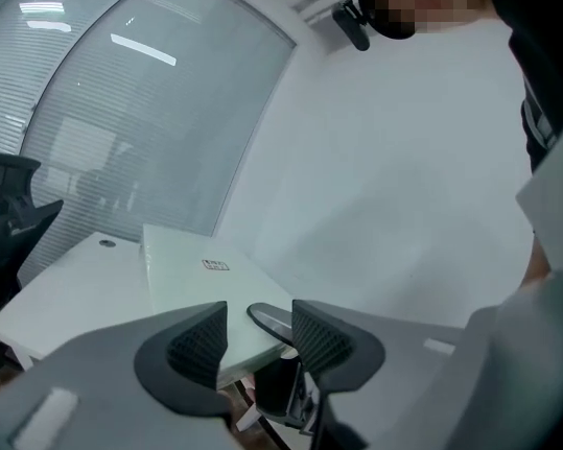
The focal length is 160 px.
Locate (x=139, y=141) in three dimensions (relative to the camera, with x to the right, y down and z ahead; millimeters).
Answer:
(-592, -365, 468)

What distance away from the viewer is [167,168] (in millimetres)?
583

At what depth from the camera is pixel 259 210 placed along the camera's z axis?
3.133 ft

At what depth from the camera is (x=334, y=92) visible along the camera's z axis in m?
0.824

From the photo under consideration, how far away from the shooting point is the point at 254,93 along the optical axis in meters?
0.746

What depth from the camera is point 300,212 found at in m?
0.800

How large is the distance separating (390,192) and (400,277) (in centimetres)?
29.7

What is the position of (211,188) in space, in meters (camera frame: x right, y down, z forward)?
(-0.355, -0.190, 0.746)

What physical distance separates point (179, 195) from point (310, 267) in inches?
27.38

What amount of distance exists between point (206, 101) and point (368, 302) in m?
1.099

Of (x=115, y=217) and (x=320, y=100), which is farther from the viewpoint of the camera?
(x=320, y=100)

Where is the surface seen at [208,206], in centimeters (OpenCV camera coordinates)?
(-37.5, -9.9, 75.6)

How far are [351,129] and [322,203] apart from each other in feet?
1.325

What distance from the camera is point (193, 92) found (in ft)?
1.804

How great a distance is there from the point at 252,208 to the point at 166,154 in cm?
53.6

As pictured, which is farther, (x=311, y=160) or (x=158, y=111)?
(x=311, y=160)

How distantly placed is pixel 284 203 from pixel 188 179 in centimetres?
52.2

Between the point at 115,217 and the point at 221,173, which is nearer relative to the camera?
the point at 115,217

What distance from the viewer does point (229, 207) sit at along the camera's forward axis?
82.2 cm

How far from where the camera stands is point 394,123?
55.0 cm

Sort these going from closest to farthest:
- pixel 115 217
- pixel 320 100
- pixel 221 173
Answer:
1. pixel 115 217
2. pixel 221 173
3. pixel 320 100

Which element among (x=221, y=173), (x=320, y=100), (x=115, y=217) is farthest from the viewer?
(x=320, y=100)

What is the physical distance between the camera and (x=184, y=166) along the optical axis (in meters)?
0.631
